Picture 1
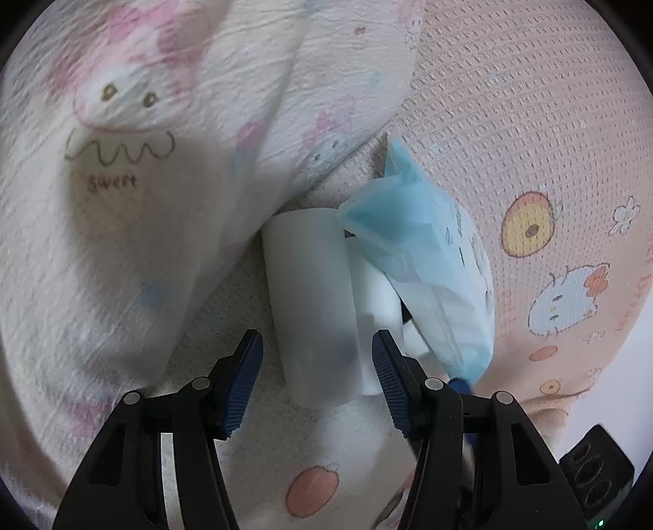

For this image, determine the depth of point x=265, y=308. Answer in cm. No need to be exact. Measured from the camera, point x=265, y=308 is 12 cm away.
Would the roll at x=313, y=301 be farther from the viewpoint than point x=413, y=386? yep
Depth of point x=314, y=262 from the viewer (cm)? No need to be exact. Point x=314, y=262 has a depth from the camera of 10 cm.
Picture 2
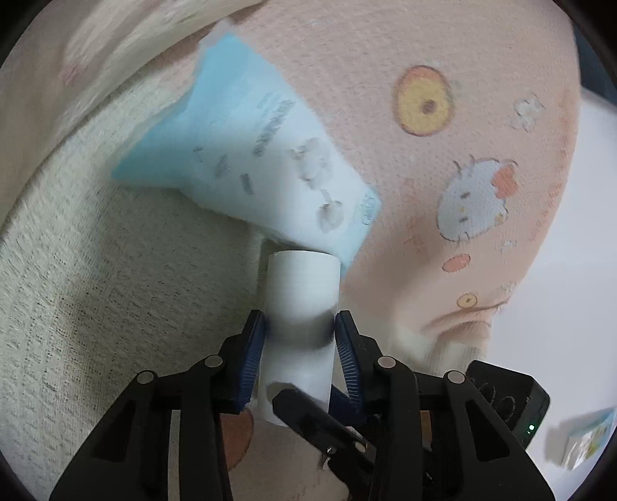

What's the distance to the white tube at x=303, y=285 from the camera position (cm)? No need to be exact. As far as I can tell, the white tube at x=303, y=285 is 12 cm from the camera.
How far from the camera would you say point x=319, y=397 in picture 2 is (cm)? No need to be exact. Point x=319, y=397 in picture 2 sits 11 cm from the camera.
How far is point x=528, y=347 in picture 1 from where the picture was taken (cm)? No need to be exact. Relative to the camera, point x=528, y=347 in picture 1 sits at a depth of 27 cm.
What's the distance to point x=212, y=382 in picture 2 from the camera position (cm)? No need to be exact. Looking through the camera, point x=212, y=382 in picture 2 is about 7 cm away.
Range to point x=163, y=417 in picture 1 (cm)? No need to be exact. The image puts point x=163, y=417 in picture 1 at a depth of 6 cm.
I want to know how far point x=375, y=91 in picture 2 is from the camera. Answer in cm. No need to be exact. Seen from the camera, point x=375, y=91 in picture 2 lies at a depth of 15 cm.
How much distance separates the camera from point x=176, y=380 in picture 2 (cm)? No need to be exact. In camera coordinates, point x=176, y=380 in picture 2 has a depth of 7 cm.
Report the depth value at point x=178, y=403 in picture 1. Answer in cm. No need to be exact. From the lens, point x=178, y=403 in picture 1 is about 6 cm away.
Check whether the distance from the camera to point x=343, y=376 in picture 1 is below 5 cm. nope
